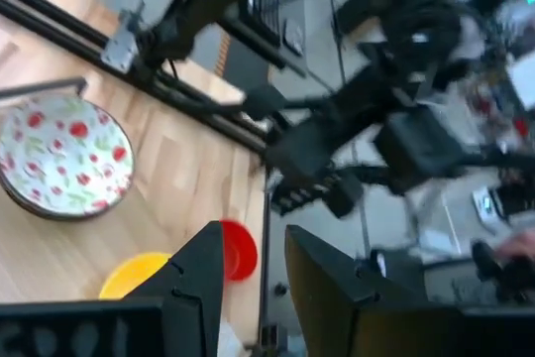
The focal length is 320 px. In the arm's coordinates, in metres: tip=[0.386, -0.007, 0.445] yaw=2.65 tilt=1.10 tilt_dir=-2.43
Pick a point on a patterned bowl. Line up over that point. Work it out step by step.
Patterned bowl: pixel (64, 158)
Going straight down, the gripper lands: below the image
Gap right in the image ~ -0.063 m
Gap up in the image ~ 0.169 m
Image right, in the arm's axes = (cos(yaw), sin(yaw)) = (cos(2.65), sin(2.65)) = (-0.882, 0.472)
Image up, in the arm's axes = (-sin(yaw), cos(yaw)) = (-0.472, -0.882)
Move = gap right * image right + gap up * image up = -0.063 * (-0.882, 0.472) + 0.169 * (-0.472, -0.882) = (-0.024, -0.179) m
New position = tip + move = (0.386, -0.007) + (-0.024, -0.179) = (0.362, -0.186) m
Distance to move = sqrt((-0.024)**2 + (-0.179)**2) = 0.181 m
Lined up to begin with (within 0.02 m)? 0.181 >= 0.02, so no
